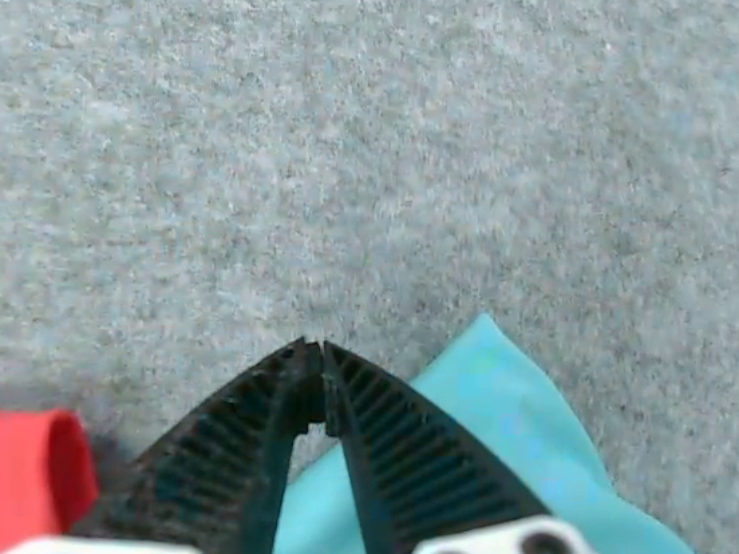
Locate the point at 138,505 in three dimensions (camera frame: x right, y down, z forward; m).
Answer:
(-0.033, 0.032, 0.086)

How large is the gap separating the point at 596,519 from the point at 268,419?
0.365 ft

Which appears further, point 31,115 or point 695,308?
point 695,308

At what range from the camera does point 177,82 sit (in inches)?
7.50

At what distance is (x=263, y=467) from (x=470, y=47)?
6.56 inches

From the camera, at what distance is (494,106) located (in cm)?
20.8

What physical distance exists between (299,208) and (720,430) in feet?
0.508

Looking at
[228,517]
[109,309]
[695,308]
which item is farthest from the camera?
[695,308]

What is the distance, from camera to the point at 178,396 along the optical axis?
0.568ft

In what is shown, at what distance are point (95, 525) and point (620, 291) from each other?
0.173 meters

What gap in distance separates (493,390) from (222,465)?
0.321 ft

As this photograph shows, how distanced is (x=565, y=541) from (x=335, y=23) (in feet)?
0.577

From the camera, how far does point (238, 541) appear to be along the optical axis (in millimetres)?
82

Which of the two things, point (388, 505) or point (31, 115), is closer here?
point (388, 505)

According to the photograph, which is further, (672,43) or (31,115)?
(672,43)

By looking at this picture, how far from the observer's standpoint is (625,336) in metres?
0.201

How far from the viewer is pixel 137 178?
183 mm

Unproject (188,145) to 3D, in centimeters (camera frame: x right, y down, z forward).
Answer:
(-5.6, -4.1, 18.7)

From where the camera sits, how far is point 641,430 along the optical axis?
0.196 m

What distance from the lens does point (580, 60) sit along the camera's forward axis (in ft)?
0.713

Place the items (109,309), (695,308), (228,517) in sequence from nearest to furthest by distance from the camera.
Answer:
(228,517) < (109,309) < (695,308)

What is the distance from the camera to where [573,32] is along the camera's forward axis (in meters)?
0.219

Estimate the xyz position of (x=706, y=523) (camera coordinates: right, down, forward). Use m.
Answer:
(0.106, 0.078, 0.194)
